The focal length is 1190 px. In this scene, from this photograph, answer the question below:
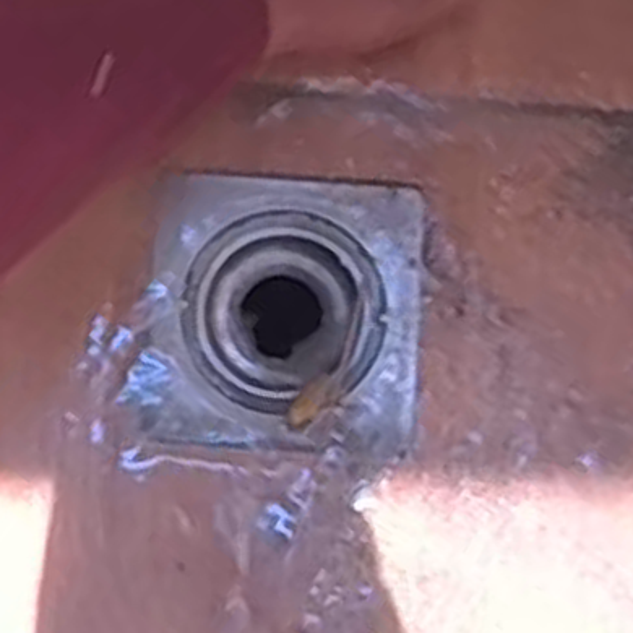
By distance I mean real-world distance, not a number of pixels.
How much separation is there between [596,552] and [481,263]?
0.108m

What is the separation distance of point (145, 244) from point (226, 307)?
3.9 cm

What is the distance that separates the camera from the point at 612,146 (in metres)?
0.450

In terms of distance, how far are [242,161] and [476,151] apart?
87mm

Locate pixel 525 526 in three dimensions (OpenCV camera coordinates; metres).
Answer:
(0.072, 0.073, 0.425)

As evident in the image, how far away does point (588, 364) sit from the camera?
435mm

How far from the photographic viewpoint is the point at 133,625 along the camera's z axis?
0.406 metres

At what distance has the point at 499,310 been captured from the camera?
1.428 feet

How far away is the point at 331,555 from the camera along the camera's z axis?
0.416 metres

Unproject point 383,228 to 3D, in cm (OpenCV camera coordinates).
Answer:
(2.5, -3.3, 43.6)

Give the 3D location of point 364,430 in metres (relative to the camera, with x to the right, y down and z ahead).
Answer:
(0.017, 0.040, 0.425)

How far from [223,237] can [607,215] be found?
0.467 ft

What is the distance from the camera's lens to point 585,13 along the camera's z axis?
1.493ft

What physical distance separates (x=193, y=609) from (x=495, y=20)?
0.243 meters

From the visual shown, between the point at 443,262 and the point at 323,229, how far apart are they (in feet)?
0.149

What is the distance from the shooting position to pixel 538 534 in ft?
1.393

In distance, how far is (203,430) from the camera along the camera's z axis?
1.386 feet

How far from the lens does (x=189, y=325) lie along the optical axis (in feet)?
1.400
